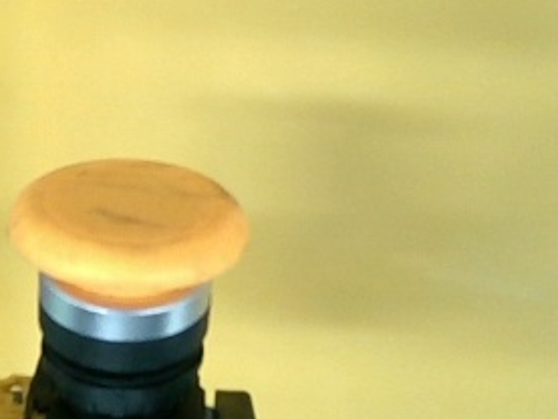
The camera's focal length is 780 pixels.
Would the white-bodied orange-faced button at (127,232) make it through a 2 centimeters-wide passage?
no

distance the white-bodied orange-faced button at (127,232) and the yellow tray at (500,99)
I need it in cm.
16.3 centimeters

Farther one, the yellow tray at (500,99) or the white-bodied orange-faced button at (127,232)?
the yellow tray

